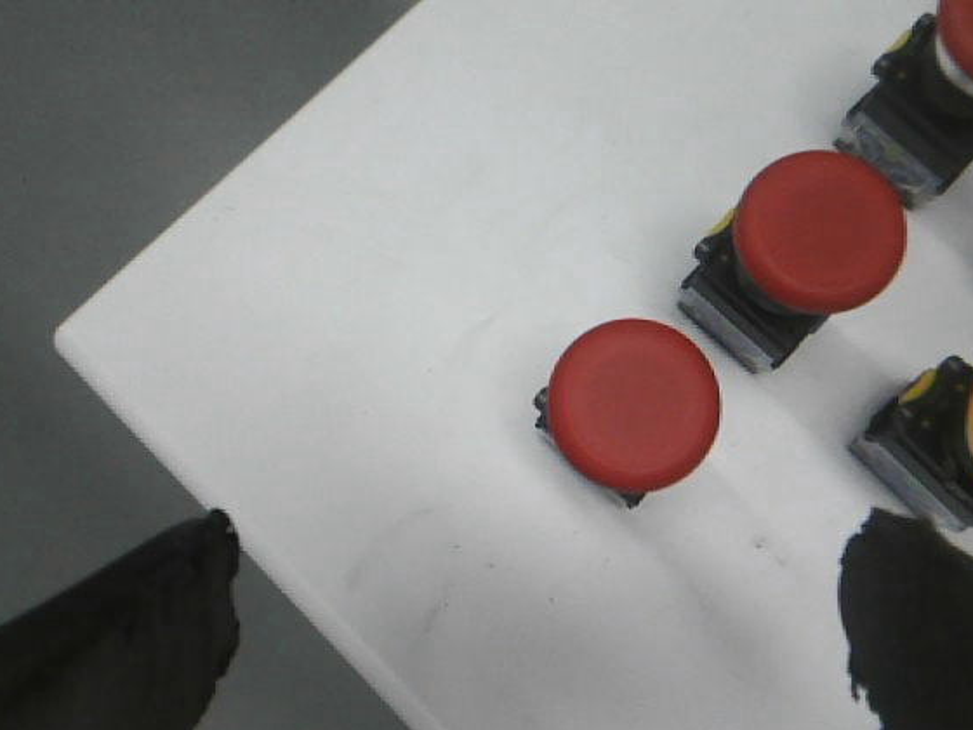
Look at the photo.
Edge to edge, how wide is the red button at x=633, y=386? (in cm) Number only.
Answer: 3.8
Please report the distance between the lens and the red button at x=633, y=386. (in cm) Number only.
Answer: 18.5
